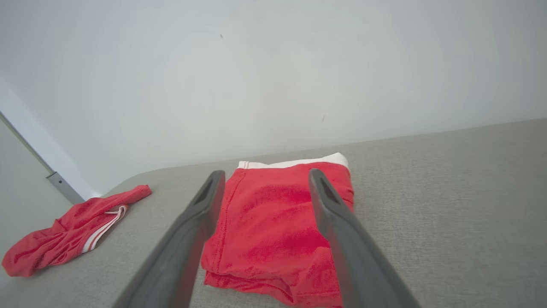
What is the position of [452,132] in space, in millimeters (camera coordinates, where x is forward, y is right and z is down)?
(323, 282, -57)

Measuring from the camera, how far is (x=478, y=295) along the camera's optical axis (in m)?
0.143

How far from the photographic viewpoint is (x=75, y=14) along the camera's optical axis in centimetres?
54.5

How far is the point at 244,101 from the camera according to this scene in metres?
0.554

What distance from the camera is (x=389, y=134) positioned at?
503 millimetres

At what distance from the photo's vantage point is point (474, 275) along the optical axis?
154 millimetres

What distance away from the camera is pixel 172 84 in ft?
1.916

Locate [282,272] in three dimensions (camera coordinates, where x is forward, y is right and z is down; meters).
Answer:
(0.165, 0.007, 0.082)

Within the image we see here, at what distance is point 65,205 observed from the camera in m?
0.919

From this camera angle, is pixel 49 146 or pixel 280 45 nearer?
pixel 280 45

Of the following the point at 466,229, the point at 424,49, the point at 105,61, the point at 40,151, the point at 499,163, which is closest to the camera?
the point at 466,229

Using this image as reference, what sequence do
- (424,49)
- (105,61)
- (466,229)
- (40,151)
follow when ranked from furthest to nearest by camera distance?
(40,151), (105,61), (424,49), (466,229)

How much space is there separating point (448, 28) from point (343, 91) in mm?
212

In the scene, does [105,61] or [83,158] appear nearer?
[105,61]

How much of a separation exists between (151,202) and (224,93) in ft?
1.068

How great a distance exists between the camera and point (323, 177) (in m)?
0.104

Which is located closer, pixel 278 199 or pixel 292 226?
pixel 292 226

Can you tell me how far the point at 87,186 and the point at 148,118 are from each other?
68.9 centimetres

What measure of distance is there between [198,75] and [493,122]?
0.695 metres

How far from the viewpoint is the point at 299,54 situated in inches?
18.08

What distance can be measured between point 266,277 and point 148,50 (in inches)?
25.27

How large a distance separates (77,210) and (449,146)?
0.644 metres

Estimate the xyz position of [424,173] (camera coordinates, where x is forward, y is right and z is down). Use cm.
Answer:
(25.9, 18.9, 0.6)
